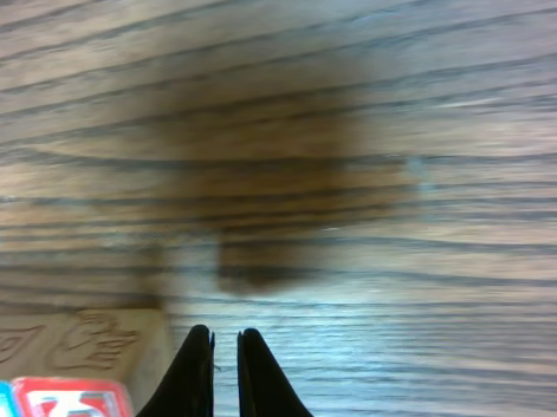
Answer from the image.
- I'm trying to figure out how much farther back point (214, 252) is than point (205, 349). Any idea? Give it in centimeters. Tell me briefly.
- 3 cm farther.
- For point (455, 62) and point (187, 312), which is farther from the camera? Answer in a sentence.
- Point (187, 312) is further.
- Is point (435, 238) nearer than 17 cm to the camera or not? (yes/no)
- Yes
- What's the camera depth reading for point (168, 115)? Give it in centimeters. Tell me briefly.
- Roughly 10 cm from the viewpoint.
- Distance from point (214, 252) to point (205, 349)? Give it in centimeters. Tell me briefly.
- Around 3 cm, point to point.
